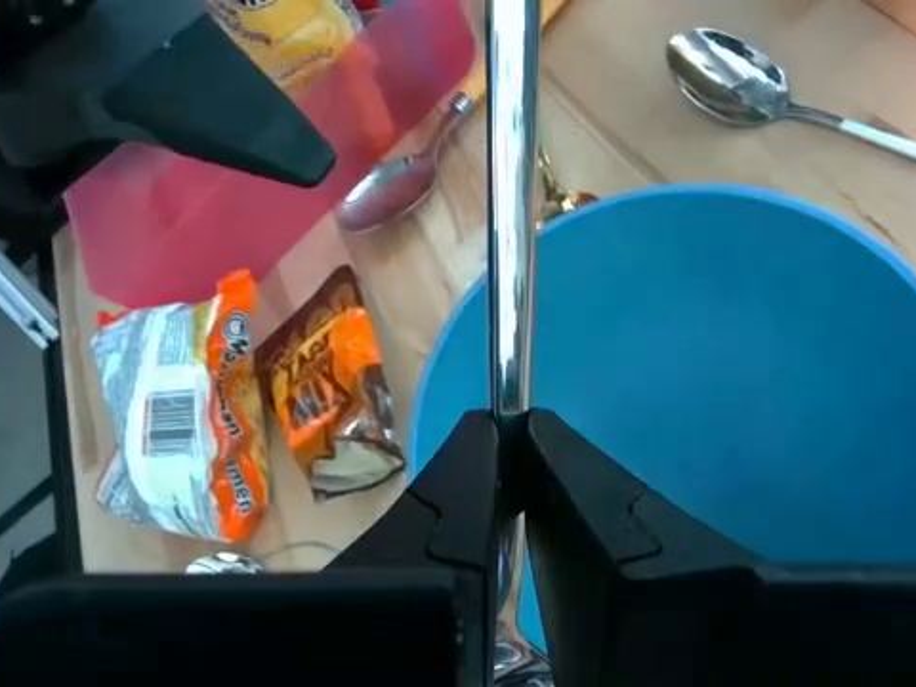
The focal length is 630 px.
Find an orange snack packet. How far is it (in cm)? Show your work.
Position in the image: (186, 476)
Opposite edges: (176, 304), (184, 533)
Span in pixels = √((184 - 176)² + (533 - 304)²) = 229 px
True span ≈ 10.8 cm
Distance = focal length · true span / span in pixels = 630 · 10.8 / 229 = 29.7 cm
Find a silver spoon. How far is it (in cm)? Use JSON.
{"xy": [390, 191], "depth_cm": 32.4}
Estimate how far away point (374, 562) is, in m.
0.061
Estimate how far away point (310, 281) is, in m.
0.348
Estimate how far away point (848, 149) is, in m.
0.237
